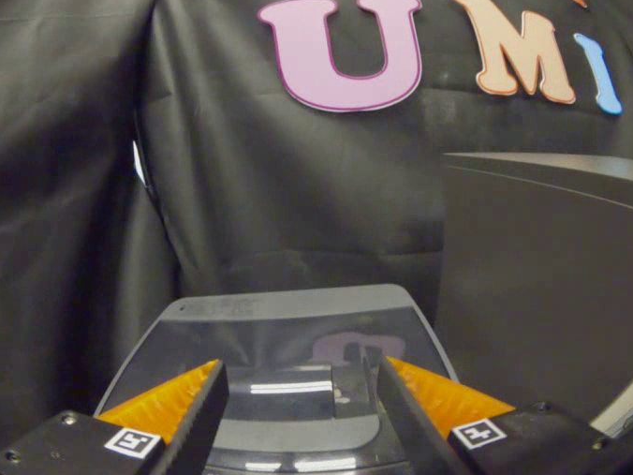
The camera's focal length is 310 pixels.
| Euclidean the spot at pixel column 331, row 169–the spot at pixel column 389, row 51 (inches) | 9.9 |
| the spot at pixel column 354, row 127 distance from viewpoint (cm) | 45.1 |
